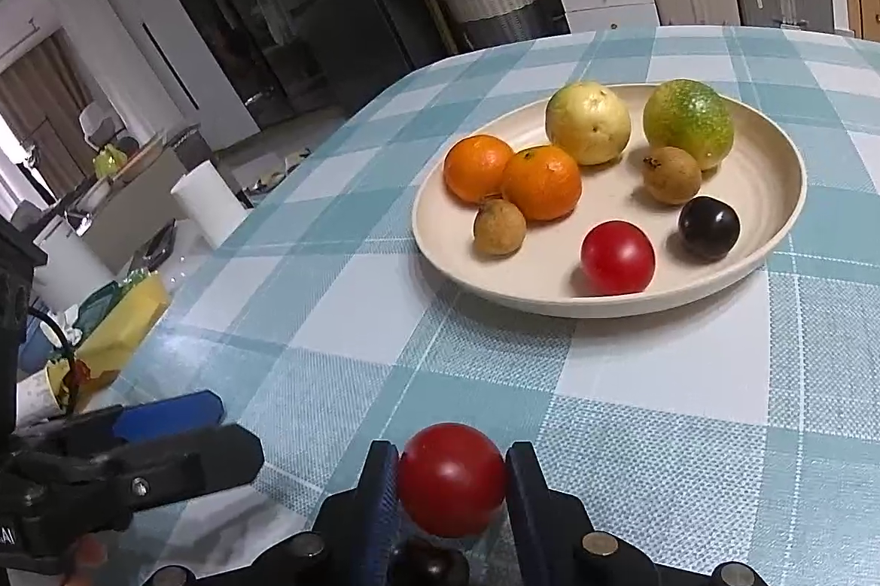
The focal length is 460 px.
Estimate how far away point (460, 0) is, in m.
1.395
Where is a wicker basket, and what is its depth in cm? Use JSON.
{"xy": [495, 6], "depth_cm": 136.4}
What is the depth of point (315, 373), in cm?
21.9
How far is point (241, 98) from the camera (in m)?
2.380
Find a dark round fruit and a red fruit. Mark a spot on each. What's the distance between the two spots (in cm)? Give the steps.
Dark round fruit: pixel (429, 585), depth ≈ 11.5 cm
Red fruit: pixel (452, 480), depth ≈ 11.3 cm
Offset in the image plane ≈ 3.3 cm
Depth offset = 11.5 − 11.3 = 0.2 cm
Total distance = √(offset in the image plane² + depth offset²) = √(3.3² + 0.2²) = 3.3 cm
